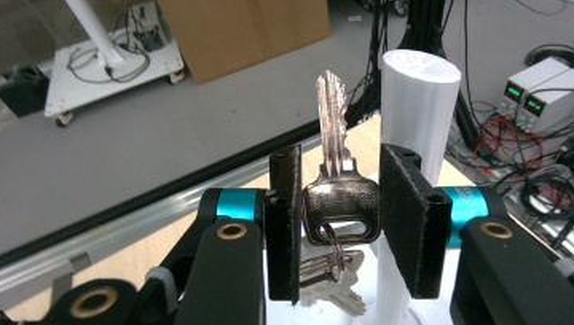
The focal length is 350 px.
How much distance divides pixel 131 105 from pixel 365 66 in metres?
1.169

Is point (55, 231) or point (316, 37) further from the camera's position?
point (316, 37)

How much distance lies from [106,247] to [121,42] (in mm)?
1316

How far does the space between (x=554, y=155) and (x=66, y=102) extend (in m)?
2.062

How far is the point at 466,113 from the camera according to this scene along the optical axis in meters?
1.124

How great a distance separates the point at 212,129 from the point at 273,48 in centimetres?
57.7

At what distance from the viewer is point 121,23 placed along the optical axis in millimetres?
2083

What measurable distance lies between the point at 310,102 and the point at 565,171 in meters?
0.954

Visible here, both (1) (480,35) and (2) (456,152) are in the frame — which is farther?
(1) (480,35)

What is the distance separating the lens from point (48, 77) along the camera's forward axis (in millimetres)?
2037

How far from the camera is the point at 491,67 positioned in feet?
4.810

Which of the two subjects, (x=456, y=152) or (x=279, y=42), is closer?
(x=456, y=152)

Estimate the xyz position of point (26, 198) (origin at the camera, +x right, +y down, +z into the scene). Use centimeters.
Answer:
(-106.1, 14.7, 146.4)

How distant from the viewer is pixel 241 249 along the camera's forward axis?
64mm

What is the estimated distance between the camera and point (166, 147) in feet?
4.948

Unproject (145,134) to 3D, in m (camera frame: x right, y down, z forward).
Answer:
(-0.631, -0.125, 1.590)

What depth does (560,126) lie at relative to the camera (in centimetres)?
115.7

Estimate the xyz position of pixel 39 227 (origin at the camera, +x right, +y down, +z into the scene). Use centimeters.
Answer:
(-93.0, 24.3, 134.6)

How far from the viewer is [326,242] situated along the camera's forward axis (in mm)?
89

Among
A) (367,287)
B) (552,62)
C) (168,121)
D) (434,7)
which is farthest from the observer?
(168,121)

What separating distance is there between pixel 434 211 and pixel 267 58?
6.043 feet

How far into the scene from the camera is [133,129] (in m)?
1.630

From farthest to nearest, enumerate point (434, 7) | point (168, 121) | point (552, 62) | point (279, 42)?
point (279, 42) > point (168, 121) > point (552, 62) > point (434, 7)
